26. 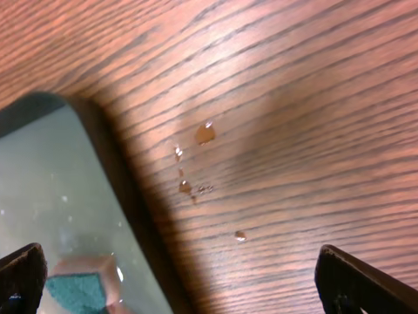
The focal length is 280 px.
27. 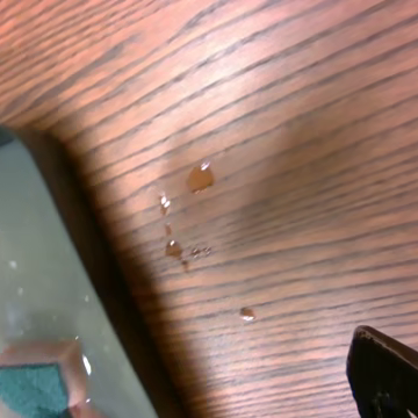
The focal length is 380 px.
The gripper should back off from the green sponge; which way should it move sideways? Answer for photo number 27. right
